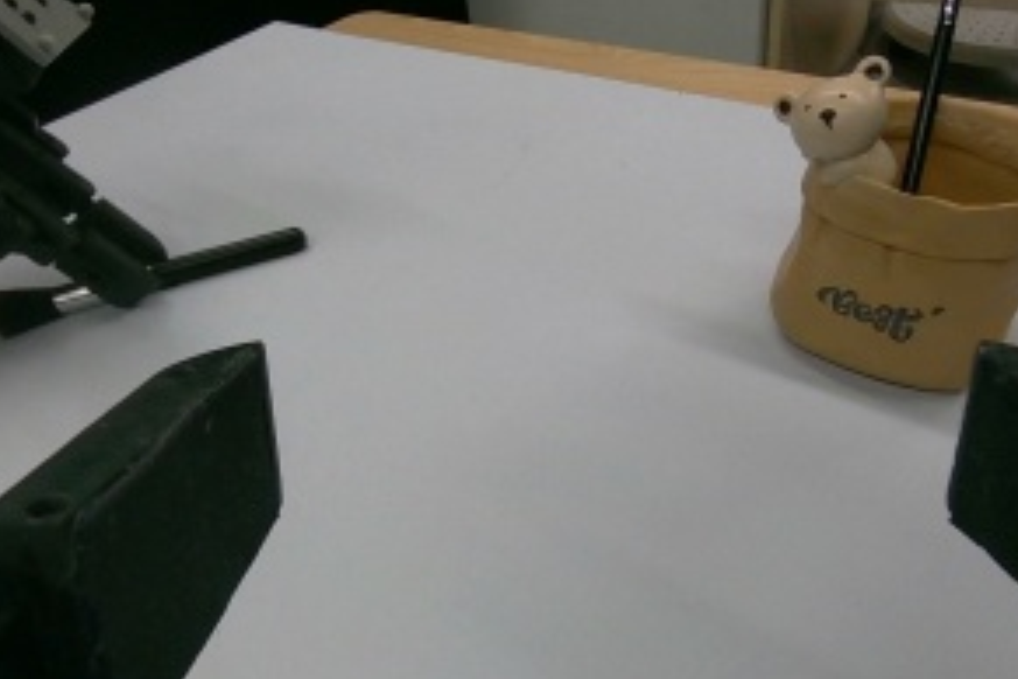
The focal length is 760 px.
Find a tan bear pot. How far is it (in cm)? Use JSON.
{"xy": [907, 267], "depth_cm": 23.2}
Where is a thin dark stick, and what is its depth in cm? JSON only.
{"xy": [925, 124], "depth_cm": 25.6}
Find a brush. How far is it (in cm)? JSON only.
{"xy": [22, 309], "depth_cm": 35.1}
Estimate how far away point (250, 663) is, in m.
0.215
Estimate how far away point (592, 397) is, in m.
0.279
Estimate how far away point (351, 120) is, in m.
0.494
